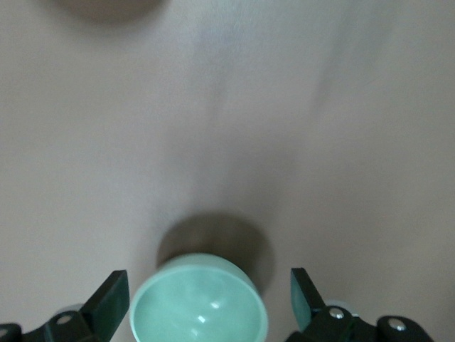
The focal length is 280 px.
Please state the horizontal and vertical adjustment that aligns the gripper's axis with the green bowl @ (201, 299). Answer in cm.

Move the gripper 2 cm left and 9 cm down.

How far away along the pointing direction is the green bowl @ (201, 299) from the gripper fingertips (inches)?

Approx. 5 in.

